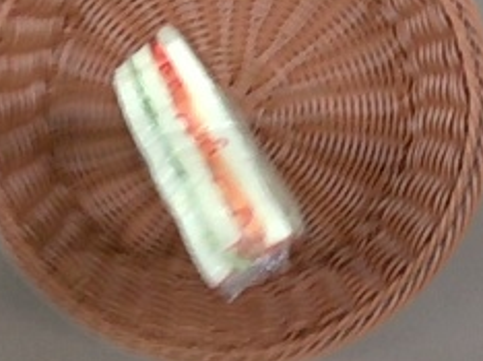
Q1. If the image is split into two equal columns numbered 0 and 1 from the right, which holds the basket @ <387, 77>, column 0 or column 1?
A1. column 0

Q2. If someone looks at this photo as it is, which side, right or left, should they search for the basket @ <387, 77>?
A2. right

